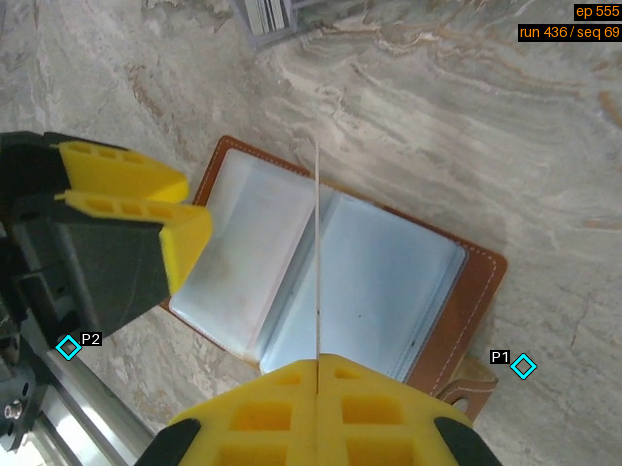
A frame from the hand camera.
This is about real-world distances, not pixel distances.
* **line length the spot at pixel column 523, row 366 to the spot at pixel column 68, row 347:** 305 millimetres.
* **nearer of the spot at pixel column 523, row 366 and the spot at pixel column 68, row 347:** The spot at pixel column 523, row 366.
